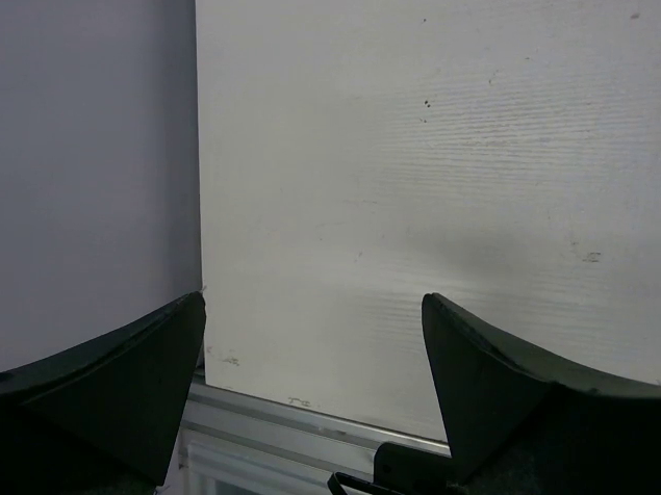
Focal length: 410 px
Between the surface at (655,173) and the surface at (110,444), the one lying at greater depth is the surface at (655,173).
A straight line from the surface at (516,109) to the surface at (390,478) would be 0.27 m long.
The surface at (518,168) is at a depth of 0.24 m.
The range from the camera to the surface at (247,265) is 0.33 m.
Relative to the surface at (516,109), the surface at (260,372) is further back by 0.10 m.
